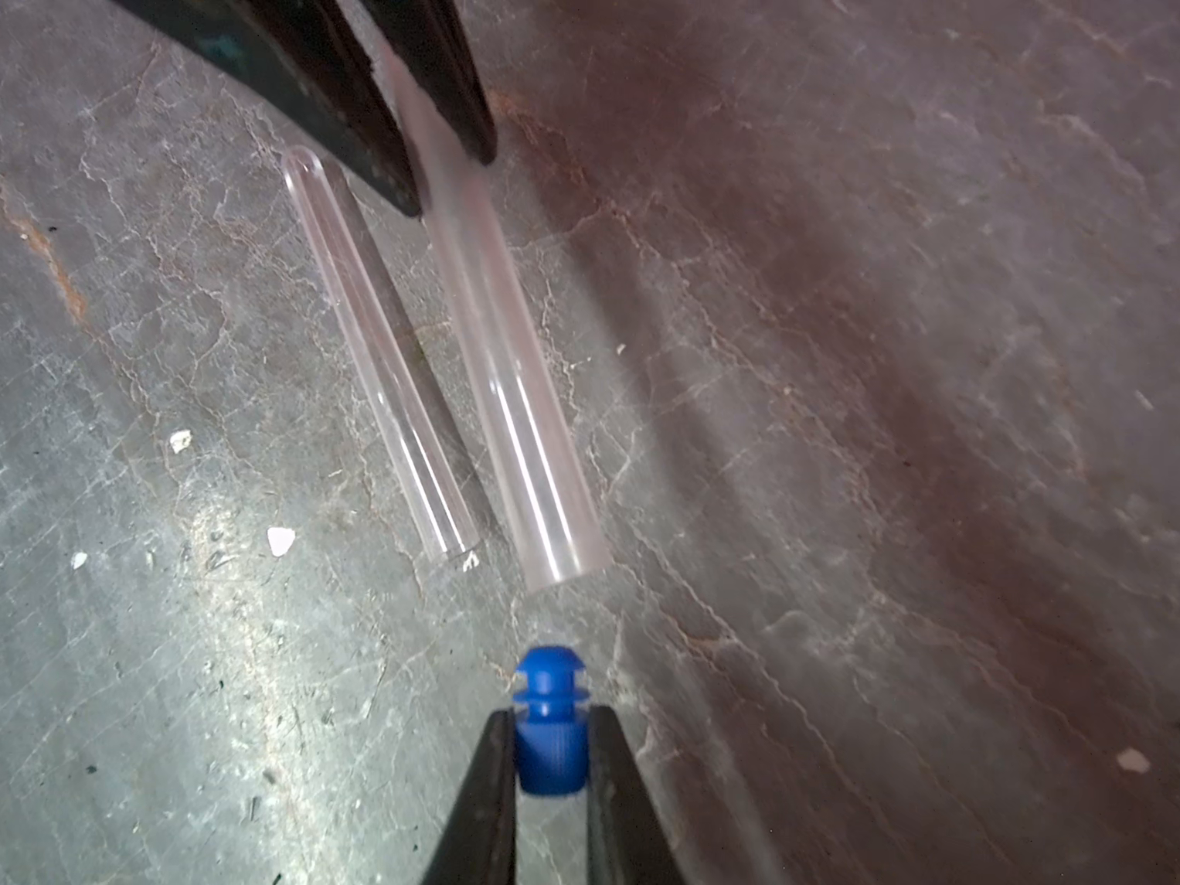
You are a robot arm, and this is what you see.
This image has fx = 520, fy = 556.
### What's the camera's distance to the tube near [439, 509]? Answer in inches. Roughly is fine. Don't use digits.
six inches

